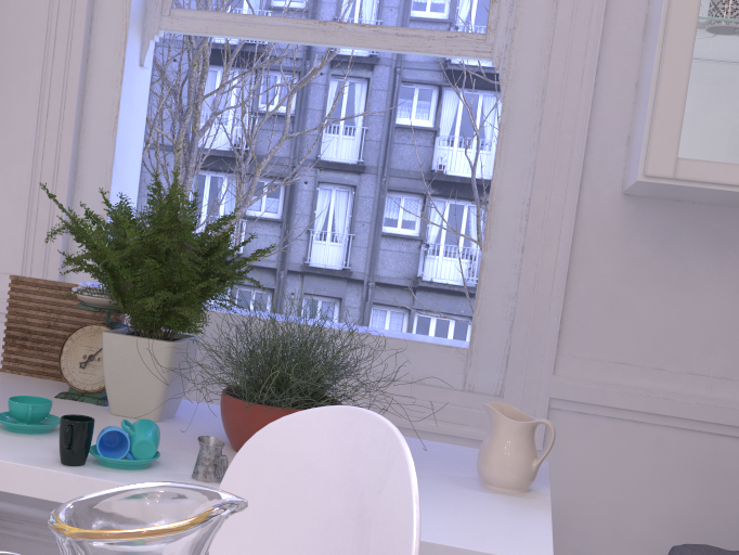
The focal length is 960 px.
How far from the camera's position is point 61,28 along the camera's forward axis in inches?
102

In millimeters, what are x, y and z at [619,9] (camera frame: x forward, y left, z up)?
(2339, -598, 642)

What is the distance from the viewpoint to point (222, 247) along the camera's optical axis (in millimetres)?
2061

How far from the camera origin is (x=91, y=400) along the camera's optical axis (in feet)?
6.81

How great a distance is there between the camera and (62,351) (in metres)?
2.12

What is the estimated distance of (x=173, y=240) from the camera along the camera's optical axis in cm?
185

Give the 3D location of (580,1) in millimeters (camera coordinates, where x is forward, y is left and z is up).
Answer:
(2348, -507, 664)

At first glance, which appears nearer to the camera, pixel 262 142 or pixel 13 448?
pixel 13 448

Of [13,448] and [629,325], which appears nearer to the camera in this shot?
[13,448]

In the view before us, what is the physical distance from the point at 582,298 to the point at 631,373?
0.70 ft

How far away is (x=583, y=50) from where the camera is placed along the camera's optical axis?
2.35 metres

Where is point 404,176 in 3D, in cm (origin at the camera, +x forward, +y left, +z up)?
(580, -21, 61)

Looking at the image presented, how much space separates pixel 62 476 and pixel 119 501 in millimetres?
1038

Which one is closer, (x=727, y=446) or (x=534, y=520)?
(x=534, y=520)

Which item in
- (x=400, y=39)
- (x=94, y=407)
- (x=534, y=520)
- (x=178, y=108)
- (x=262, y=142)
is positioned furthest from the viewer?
(x=262, y=142)

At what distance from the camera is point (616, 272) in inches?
92.6

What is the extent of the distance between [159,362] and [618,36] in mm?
1331

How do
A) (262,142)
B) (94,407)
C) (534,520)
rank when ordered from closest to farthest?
(534,520)
(94,407)
(262,142)

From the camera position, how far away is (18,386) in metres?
2.15

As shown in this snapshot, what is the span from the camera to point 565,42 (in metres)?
2.36

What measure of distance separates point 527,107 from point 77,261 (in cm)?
116

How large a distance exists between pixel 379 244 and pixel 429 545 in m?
4.46

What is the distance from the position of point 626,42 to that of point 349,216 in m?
3.61
